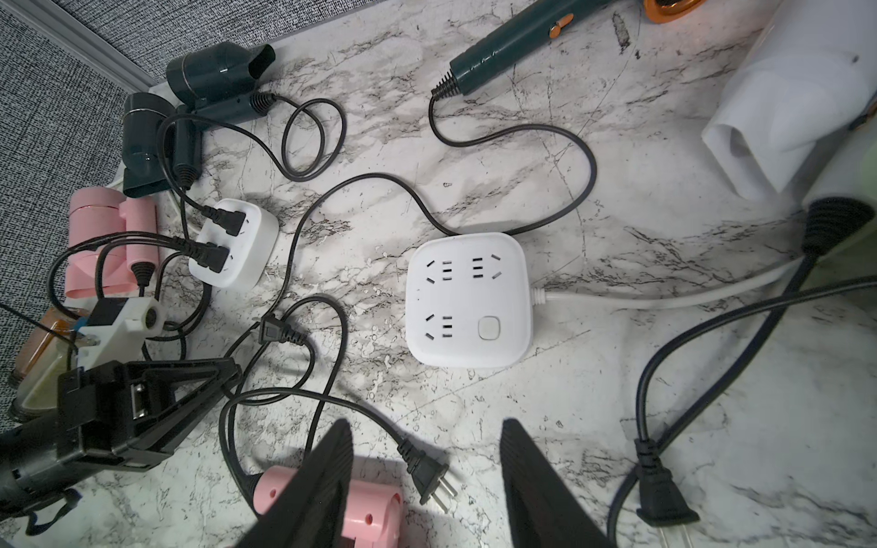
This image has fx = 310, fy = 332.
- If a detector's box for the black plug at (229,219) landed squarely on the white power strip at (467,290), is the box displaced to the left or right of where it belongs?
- right
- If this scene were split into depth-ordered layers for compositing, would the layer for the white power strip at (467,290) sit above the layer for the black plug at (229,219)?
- yes
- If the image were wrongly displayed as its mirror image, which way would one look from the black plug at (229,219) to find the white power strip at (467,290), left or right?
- left
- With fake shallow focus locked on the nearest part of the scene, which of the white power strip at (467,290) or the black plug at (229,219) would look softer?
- the black plug
